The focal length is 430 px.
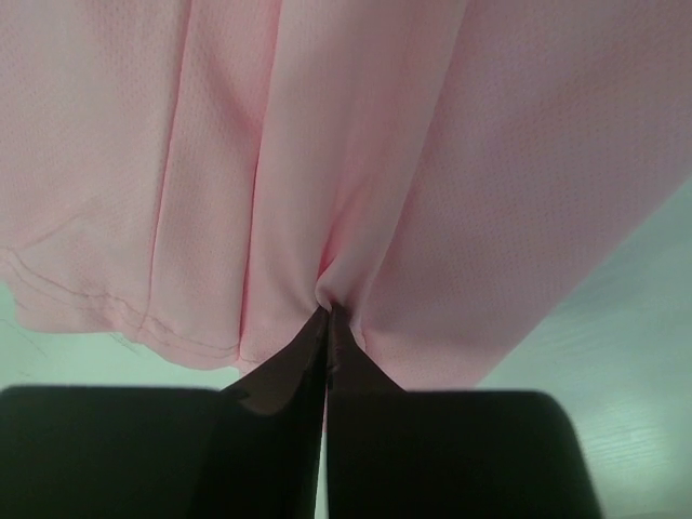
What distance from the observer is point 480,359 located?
0.158 meters

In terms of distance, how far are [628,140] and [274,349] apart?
0.403 feet

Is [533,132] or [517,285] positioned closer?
[533,132]

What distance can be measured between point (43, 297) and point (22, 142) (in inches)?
2.64

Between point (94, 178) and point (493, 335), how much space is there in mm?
139

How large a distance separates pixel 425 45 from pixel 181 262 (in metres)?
0.096

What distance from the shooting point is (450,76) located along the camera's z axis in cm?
9.7

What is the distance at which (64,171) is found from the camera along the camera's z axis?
0.428 ft

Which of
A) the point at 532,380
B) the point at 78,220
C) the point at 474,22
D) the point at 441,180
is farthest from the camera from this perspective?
the point at 532,380

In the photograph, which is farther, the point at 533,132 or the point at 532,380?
the point at 532,380

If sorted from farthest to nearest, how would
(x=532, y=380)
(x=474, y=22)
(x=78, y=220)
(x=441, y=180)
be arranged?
(x=532, y=380) → (x=78, y=220) → (x=441, y=180) → (x=474, y=22)

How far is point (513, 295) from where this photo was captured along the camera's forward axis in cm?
13.3

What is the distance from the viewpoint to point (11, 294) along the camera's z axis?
0.599ft

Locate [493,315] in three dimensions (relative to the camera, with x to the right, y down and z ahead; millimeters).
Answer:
(49, 17, 140)

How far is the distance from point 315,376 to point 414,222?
55 millimetres

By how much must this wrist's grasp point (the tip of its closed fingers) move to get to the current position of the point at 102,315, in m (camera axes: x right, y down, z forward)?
(-0.085, 0.003, 0.008)

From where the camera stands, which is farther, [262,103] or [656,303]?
[656,303]

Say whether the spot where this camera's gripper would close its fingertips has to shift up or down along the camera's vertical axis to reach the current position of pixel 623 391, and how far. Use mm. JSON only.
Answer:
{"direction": "down", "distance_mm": 33}

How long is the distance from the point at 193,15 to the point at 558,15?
8.0 cm

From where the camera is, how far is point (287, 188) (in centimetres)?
11.7

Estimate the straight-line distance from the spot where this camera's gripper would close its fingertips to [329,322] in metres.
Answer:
0.025

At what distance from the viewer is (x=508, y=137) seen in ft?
0.339

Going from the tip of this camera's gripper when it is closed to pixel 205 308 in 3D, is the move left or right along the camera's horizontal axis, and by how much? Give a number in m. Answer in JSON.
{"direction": "left", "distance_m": 0.042}

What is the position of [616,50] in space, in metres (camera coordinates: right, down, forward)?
(0.058, -0.046, 0.090)

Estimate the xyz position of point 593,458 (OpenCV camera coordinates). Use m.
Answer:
(0.116, 0.091, 0.197)

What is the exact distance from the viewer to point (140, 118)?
0.371 feet

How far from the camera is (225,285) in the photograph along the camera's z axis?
0.141 metres
